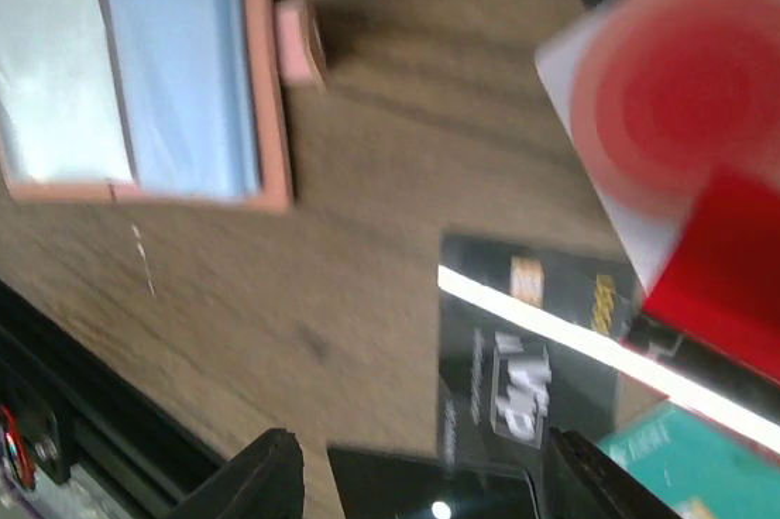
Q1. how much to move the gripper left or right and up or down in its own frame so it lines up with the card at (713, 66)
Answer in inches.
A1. 2.3 right, 2.4 up

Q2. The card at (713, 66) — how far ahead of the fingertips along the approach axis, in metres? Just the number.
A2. 0.046

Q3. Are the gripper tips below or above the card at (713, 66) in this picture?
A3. below

